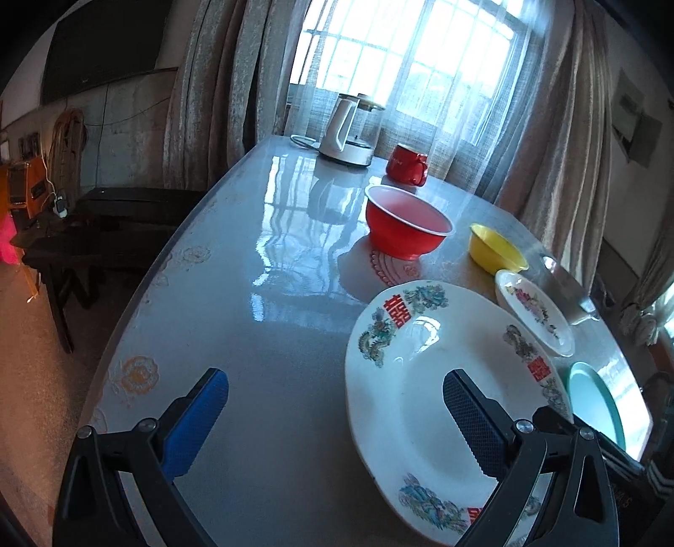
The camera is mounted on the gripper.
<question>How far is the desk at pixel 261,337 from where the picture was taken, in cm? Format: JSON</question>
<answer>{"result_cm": 17}</answer>
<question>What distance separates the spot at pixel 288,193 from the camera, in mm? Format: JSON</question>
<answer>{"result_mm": 347}</answer>
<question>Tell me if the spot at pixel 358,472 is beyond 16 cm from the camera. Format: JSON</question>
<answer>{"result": false}</answer>
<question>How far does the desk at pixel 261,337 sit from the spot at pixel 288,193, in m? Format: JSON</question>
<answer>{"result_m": 0.25}</answer>
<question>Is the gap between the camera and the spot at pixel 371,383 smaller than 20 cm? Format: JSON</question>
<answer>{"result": true}</answer>
